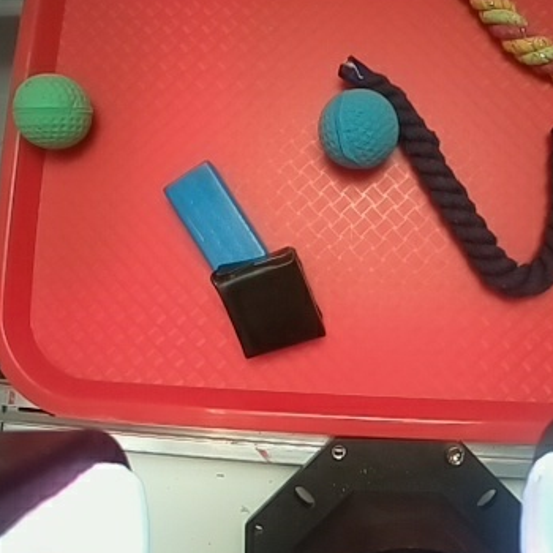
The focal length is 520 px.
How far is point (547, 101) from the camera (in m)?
0.30
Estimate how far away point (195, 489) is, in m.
0.29
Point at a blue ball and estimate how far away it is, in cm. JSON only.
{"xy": [357, 130], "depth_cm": 26.6}
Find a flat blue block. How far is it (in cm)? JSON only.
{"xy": [210, 214], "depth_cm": 28.4}
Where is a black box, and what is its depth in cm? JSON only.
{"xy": [269, 302], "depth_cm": 26.5}
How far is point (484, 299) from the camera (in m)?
0.29
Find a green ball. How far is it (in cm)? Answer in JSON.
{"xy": [52, 109], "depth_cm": 27.8}
